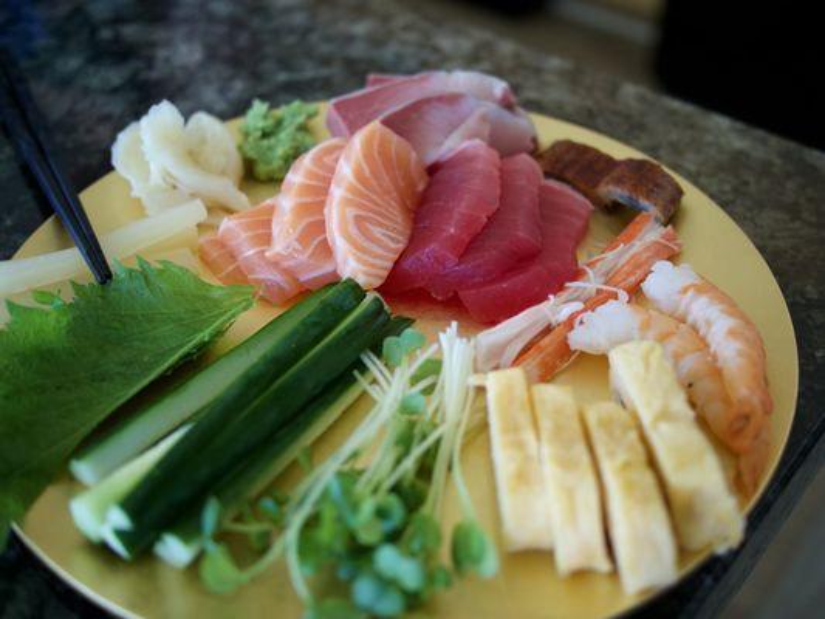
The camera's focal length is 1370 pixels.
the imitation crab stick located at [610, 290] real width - 14 millimeters.
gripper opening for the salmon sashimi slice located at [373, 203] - 32 millimeters.
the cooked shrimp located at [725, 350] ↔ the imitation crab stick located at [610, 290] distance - 53 millimeters.
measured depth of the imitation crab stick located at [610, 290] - 487 millimeters.
